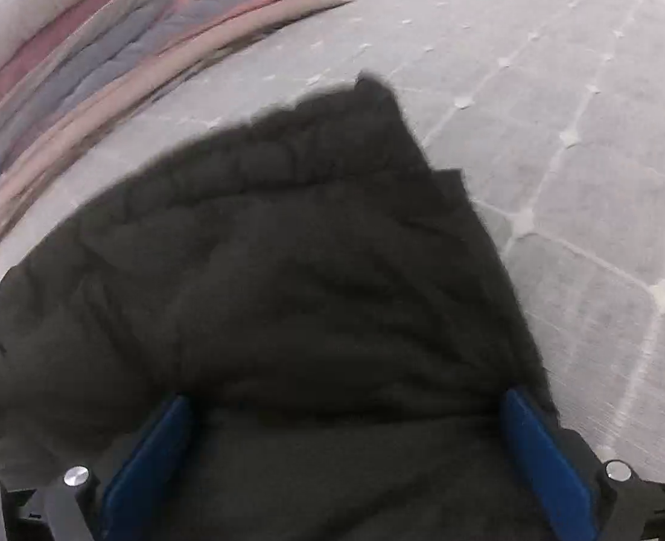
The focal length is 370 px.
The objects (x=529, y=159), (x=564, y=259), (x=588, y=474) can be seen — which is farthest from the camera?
(x=529, y=159)

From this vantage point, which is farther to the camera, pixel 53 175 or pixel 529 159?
pixel 53 175

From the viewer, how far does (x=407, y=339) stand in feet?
0.406

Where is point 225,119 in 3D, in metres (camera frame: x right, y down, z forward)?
(-0.101, -0.144, 0.323)

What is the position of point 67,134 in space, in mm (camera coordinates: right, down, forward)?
(-416, -221, 448)

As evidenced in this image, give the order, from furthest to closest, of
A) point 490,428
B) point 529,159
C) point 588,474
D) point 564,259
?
point 529,159
point 564,259
point 490,428
point 588,474

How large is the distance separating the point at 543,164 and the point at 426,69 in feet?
0.481

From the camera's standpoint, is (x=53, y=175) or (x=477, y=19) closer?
(x=477, y=19)

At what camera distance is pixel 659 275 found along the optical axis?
0.118 metres

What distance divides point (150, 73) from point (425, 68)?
0.408 m

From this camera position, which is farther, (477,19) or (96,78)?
(96,78)

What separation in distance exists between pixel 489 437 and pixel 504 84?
0.766ft

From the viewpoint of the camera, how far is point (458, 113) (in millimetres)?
216

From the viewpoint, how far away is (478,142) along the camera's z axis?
195mm

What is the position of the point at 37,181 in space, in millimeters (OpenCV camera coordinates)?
(-487, -156, 459)

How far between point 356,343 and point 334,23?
1.515ft

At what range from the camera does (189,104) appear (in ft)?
1.300

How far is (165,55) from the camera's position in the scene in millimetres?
445

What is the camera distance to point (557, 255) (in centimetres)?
14.1

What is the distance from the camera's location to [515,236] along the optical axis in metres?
0.154

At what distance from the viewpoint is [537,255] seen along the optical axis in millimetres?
145

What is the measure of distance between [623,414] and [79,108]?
0.689 metres

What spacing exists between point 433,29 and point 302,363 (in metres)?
0.365
